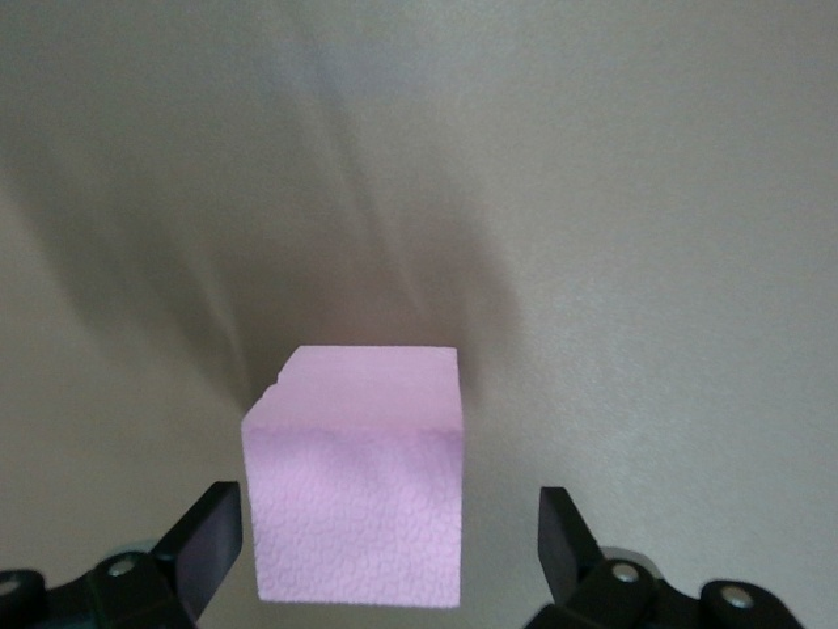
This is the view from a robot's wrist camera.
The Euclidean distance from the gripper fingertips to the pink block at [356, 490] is 3.8 cm.
